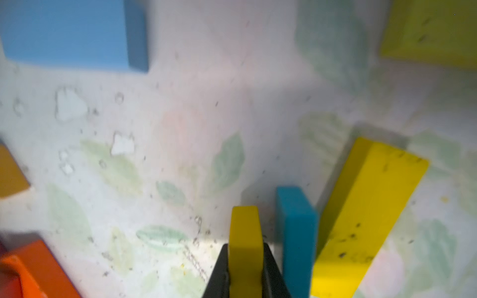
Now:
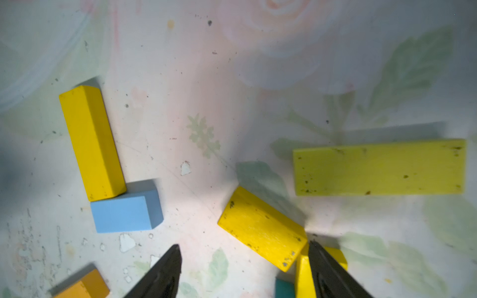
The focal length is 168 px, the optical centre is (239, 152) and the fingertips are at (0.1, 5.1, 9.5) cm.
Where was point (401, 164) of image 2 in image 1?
out of view
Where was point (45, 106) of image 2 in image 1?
out of view
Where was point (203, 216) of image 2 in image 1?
[222, 77]
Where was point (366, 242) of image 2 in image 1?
[441, 147]
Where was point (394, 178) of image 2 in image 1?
out of view
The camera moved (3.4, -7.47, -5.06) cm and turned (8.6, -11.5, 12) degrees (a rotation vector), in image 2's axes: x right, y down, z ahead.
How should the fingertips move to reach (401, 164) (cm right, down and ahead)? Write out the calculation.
Same point in image 1: out of view, so can't triangulate
Depth by eye: about 9.8 cm
Right of the camera = (x - centre x) * depth / focal length = (401 - 239) * 9.8 / 168 = 9.5 cm
Down from the camera = (y - centre y) * depth / focal length = (164 - 152) * 9.8 / 168 = 0.7 cm
From the fingertips = (right, down, depth) - fingertips = (9.5, 0.7, 9.8) - (0.1, 5.1, 9.5) = (9.4, -4.4, 0.3) cm
Between the fingers? no
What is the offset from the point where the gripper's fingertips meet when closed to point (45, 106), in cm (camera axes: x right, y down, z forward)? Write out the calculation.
Same point in image 1: out of view, so can't triangulate
Depth by eye: about 17.1 cm
Right of the camera: about -19.8 cm
Down from the camera: about -4.4 cm
From the fingertips = (right, down, depth) - fingertips = (-19.8, -4.4, 17.1) - (0.1, 5.1, 9.5) = (-19.9, -9.5, 7.6) cm
Between the fingers? no
